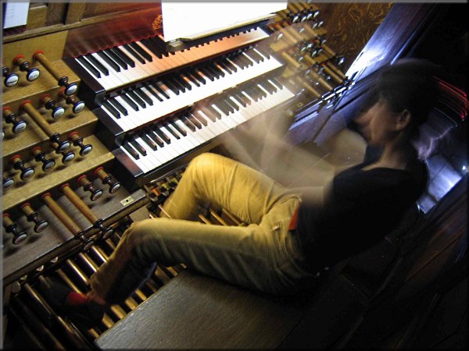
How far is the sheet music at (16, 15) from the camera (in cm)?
154.1
